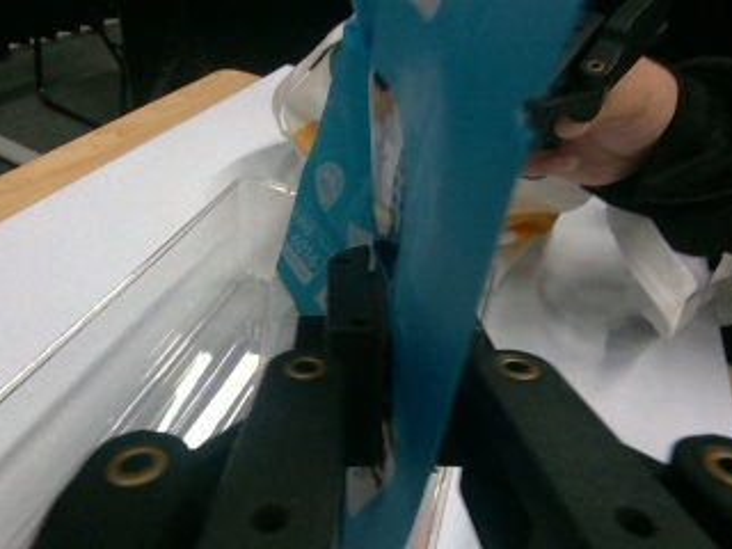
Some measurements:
* **sensor-to-tray at (161,319) distance:** 28.1 cm
* **pixel (623,104) vs pixel (637,209) closest:** pixel (623,104)
* **camera range to pixel (99,527):** 4.8 cm
* **Distance (pixel (637,209), the tray at (161,319)):** 28.3 cm
* **pixel (147,131)–pixel (623,104) distance:** 44.9 cm
* **more distant of pixel (236,28) / pixel (42,257):** pixel (236,28)
* **pixel (147,131) distance from viewpoint:** 50.2 cm
* **pixel (191,303) distance from viewpoint:** 30.0 cm
